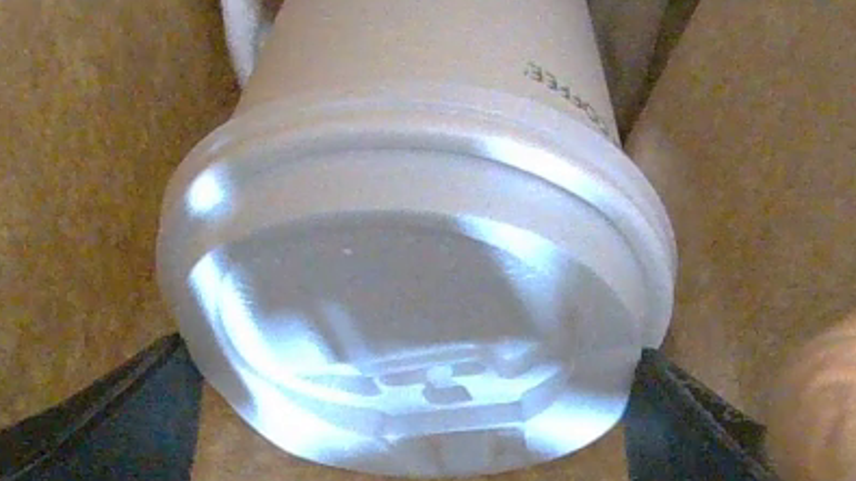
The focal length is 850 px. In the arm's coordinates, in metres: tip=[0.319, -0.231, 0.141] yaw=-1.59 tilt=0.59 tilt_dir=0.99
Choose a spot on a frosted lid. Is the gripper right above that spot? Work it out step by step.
Frosted lid: at (414, 323)
Where the gripper would land: (420, 363)
Offset right in the image ≈ 0.010 m
Offset up in the image ≈ 0.023 m
Image right, in the arm's axes = (cos(yaw), sin(yaw)) = (cos(-1.59), sin(-1.59)) = (-0.019, -1.000)
Image up, in the arm's axes = (-sin(yaw), cos(yaw)) = (1.000, -0.019)
Move = offset right * image right + offset up * image up = 0.010 * (-0.019, -1.000) + 0.023 * (1.000, -0.019) = (0.023, -0.010) m
New position = tip + move = (0.319, -0.231) + (0.023, -0.010) = (0.342, -0.241) m
Length of the move = sqrt(0.023^2 + (-0.010)^2) = 0.025 m
Lined up (within 0.02 m)? 0.025 >= 0.02, so no
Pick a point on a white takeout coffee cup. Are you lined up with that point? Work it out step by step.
White takeout coffee cup: at (425, 63)
Where the gripper would land: (420, 363)
Offset right in the image ≈ 0.000 m
Offset up in the image ≈ 0.053 m
Image right, in the arm's axes = (cos(yaw), sin(yaw)) = (cos(-1.59), sin(-1.59)) = (-0.019, -1.000)
Image up, in the arm's axes = (-sin(yaw), cos(yaw)) = (1.000, -0.019)
Move = offset right * image right + offset up * image up = 0.000 * (-0.019, -1.000) + 0.053 * (1.000, -0.019) = (0.053, -0.001) m
New position = tip + move = (0.319, -0.231) + (0.053, -0.001) = (0.372, -0.232) m
Length of the move = sqrt(0.053^2 + (-0.001)^2) = 0.053 m
Lined up (within 0.02 m)? 0.053 >= 0.02, so no
